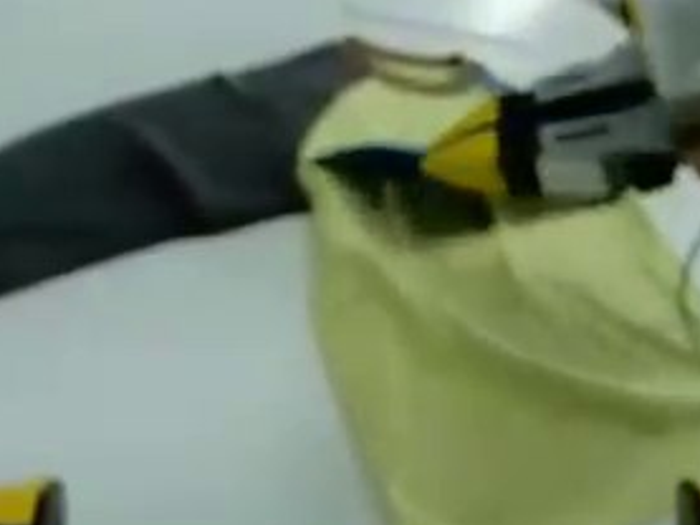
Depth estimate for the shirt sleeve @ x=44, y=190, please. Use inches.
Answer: 10.4
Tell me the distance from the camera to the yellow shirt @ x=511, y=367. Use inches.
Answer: 11.0
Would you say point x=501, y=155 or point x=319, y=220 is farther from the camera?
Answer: point x=319, y=220
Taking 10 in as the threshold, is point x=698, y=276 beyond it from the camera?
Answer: yes
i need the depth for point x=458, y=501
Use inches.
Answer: 8.9
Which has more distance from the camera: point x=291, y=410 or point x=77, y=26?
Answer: point x=77, y=26
